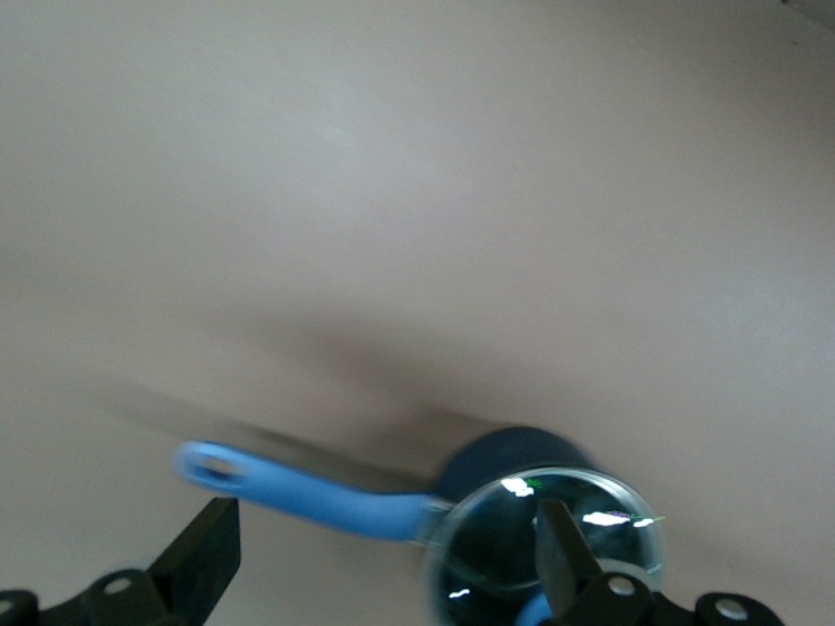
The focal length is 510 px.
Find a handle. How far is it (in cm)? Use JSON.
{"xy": [302, 493], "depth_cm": 33.1}
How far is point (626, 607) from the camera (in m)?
0.097
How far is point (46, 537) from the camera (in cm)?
41.1
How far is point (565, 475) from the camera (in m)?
0.340
